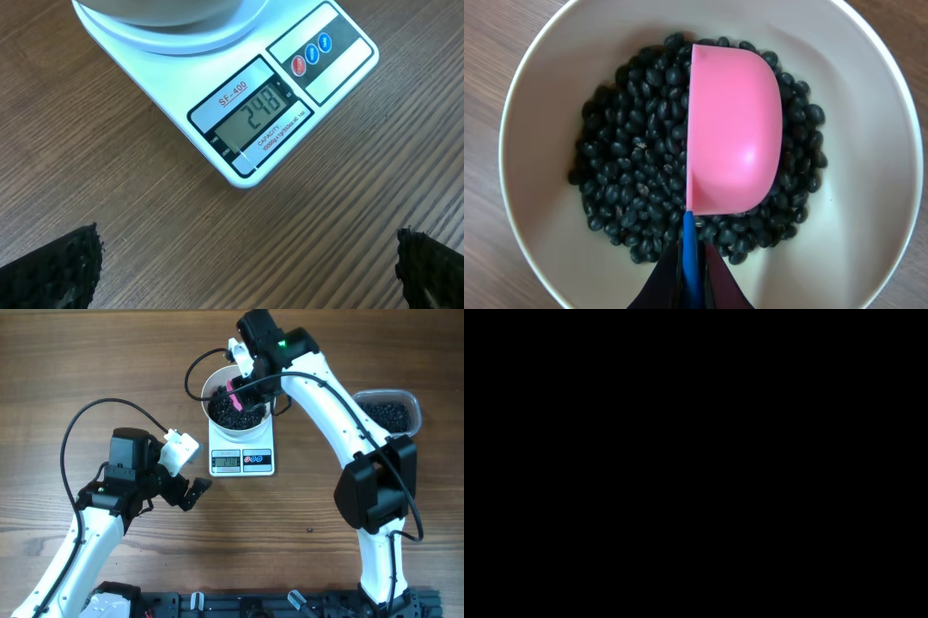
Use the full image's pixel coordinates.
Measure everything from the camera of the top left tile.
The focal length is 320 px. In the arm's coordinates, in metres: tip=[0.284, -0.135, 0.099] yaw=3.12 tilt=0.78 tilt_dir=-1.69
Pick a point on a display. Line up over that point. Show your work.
Display: pixel (257, 112)
Where the gripper would land: (236, 241)
Offset right in the image ~ 0.010 m
Offset up in the image ~ 0.080 m
Image right, in the arm's axes = (cos(yaw), sin(yaw)) = (cos(3.12), sin(3.12)) = (-1.000, 0.022)
Image up, in the arm's axes = (-sin(yaw), cos(yaw)) = (-0.022, -1.000)
Move = offset right * image right + offset up * image up = 0.010 * (-1.000, 0.022) + 0.080 * (-0.022, -1.000) = (-0.012, -0.080) m
Goal = tip + move = (0.284, -0.135) + (-0.012, -0.080) = (0.272, -0.215) m
Length of the move = sqrt((-0.012)**2 + (-0.080)**2) = 0.081 m
Lined up to begin with (within 0.02 m)? 0.081 >= 0.02, so no
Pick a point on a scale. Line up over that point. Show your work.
Scale: pixel (348, 64)
Where the gripper would land: (236, 241)
Offset right in the image ~ 0.077 m
Offset up in the image ~ 0.124 m
Image right, in the arm's axes = (cos(yaw), sin(yaw)) = (cos(3.12), sin(3.12)) = (-1.000, 0.022)
Image up, in the arm's axes = (-sin(yaw), cos(yaw)) = (-0.022, -1.000)
Move = offset right * image right + offset up * image up = 0.077 * (-1.000, 0.022) + 0.124 * (-0.022, -1.000) = (-0.080, -0.122) m
Goal = tip + move = (0.284, -0.135) + (-0.080, -0.122) = (0.204, -0.257) m
Length of the move = sqrt((-0.080)**2 + (-0.122)**2) = 0.146 m
Lined up to begin with (within 0.02 m)? 0.146 >= 0.02, so no
